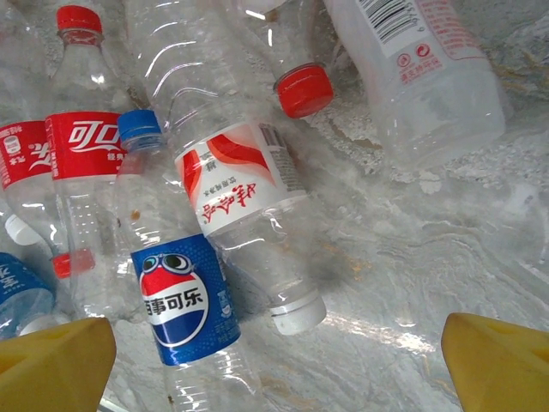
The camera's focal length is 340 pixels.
Which direction would be a mistaken instruction for sliding from the blue cap at (135, 122) over to the red cap at (305, 92) in this image, left or right?
Answer:
left
After a horizontal flip of the image, would the blue cap at (135, 122) sit on the left side of the red cap at (305, 92)?
Answer:
no
